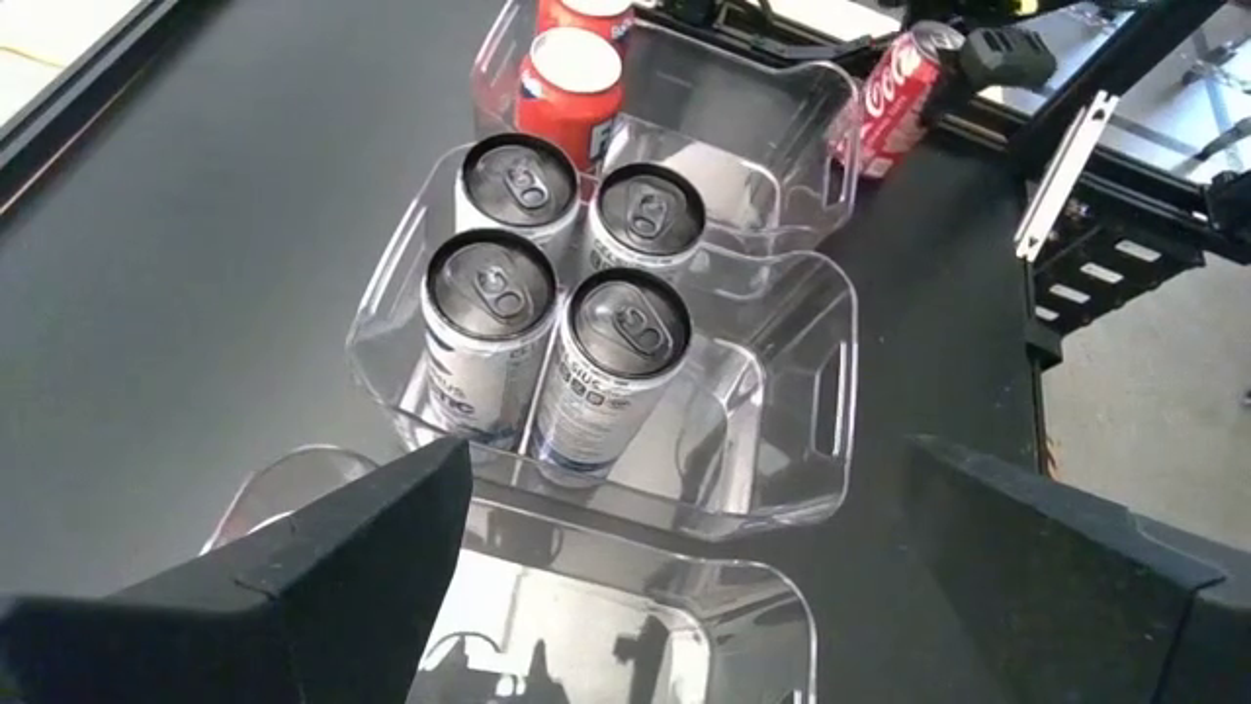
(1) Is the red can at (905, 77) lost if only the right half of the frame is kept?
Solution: no
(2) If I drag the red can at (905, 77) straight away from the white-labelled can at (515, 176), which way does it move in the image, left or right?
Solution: right
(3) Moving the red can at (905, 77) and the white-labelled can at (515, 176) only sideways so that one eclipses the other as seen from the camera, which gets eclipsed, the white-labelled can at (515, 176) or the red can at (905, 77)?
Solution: the red can
